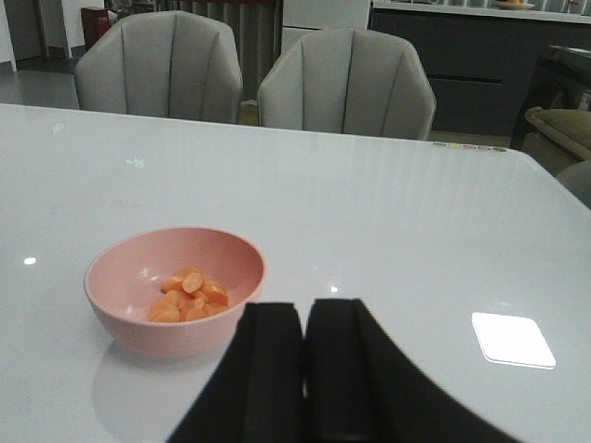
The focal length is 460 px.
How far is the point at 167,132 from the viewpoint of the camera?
2.782 feet

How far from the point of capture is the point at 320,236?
0.542m

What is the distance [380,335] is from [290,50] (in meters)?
1.262

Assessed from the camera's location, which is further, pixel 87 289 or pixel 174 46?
pixel 174 46

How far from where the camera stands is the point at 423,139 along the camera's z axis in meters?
1.201

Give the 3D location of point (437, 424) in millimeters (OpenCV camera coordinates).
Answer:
(23, 34, 77)

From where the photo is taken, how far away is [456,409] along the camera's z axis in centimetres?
8.2

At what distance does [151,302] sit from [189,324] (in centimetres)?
9.6

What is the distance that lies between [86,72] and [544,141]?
56.30 inches

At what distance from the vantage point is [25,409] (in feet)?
1.006

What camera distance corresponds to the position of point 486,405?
13.33 inches

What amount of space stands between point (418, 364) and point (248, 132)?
615 mm

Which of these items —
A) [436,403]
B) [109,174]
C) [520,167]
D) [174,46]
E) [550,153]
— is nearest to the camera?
[436,403]

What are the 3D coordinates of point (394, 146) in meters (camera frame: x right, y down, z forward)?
(0.186, -0.142, 0.865)

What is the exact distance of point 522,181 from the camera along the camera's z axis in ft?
2.460

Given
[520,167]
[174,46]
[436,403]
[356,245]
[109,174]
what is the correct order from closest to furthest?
[436,403] < [356,245] < [109,174] < [520,167] < [174,46]

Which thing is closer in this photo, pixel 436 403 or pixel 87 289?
pixel 436 403

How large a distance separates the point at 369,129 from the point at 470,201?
26.94 inches

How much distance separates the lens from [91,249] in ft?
1.584

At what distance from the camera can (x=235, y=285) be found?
40.6 cm

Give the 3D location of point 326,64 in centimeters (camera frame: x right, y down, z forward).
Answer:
(8.7, -44.2, 128.7)

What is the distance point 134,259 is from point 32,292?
0.341 ft
